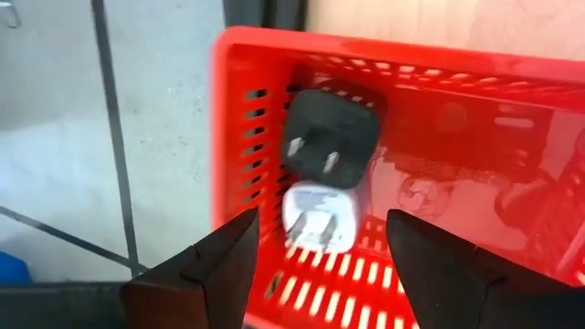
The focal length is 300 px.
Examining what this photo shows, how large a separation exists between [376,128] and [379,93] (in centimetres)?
3.2

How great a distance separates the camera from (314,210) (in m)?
0.111

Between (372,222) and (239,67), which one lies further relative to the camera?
(372,222)

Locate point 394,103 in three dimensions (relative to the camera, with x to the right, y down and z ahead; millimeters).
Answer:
(41, -27, 123)

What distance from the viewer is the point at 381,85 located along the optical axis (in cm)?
12.1

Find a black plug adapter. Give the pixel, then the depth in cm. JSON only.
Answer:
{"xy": [328, 137], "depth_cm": 10.1}

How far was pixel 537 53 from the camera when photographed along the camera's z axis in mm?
99

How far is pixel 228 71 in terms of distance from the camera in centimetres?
8.3

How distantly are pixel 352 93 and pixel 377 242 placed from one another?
76mm

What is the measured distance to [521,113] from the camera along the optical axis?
10.8 centimetres

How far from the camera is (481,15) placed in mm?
101

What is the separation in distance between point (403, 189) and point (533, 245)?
0.057 m

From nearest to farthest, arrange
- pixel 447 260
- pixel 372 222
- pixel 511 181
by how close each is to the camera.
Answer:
pixel 447 260 < pixel 511 181 < pixel 372 222

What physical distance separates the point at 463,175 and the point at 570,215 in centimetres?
4.1

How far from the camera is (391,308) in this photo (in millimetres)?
126

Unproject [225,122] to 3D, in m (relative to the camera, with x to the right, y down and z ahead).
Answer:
(-0.021, -0.013, 0.088)

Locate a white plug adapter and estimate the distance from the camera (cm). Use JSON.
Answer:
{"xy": [322, 212], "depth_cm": 11.0}

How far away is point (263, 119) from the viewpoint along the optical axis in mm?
103

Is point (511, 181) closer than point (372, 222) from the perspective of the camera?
Yes
